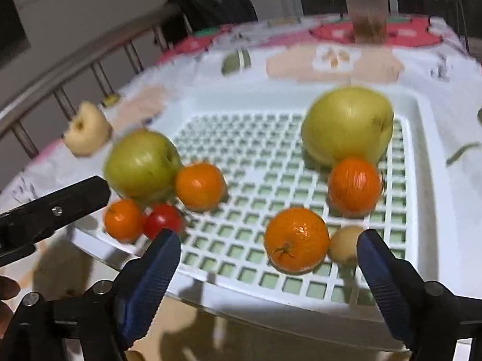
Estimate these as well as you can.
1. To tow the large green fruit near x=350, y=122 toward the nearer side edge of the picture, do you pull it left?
no
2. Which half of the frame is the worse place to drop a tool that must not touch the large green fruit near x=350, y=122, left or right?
right
